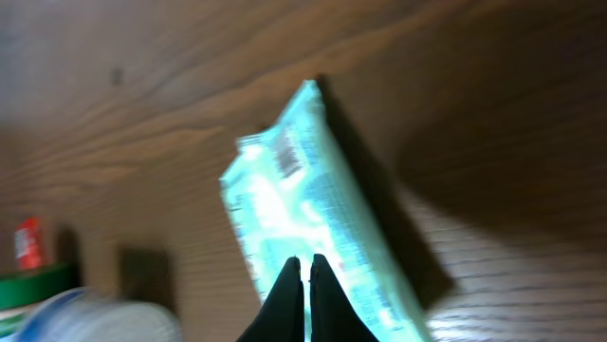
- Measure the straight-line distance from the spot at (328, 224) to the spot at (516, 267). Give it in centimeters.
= 7.7
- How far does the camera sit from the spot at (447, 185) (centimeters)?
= 12.9
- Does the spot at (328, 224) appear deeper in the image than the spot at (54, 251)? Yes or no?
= no
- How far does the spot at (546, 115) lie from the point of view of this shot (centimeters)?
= 11.1
